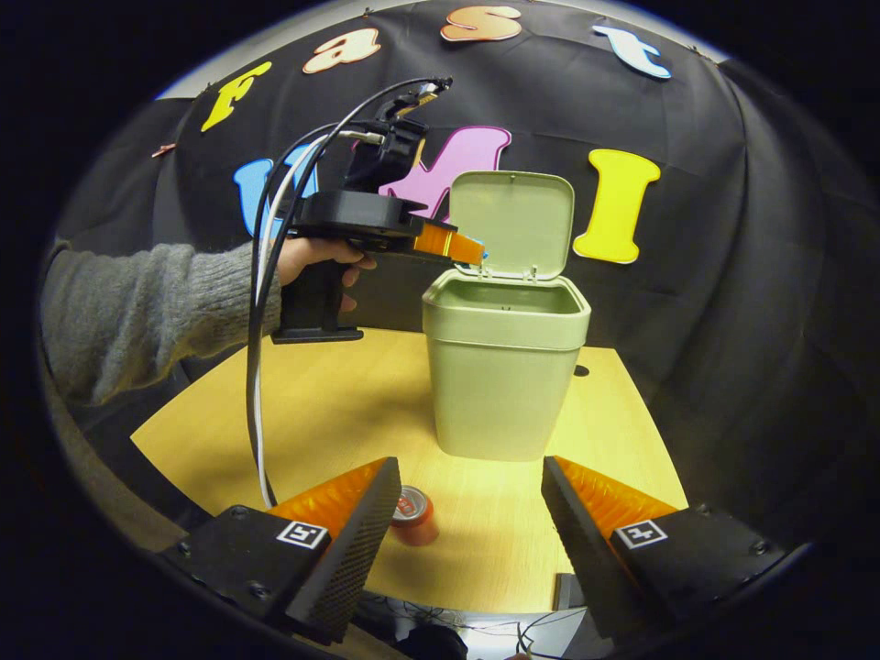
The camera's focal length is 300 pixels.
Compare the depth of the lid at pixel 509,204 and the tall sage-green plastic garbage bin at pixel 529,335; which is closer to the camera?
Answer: The tall sage-green plastic garbage bin
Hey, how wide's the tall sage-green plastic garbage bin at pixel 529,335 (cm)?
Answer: 18.5 cm
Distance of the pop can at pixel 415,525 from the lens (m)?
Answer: 0.238 m
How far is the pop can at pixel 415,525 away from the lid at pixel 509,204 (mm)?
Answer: 496 mm
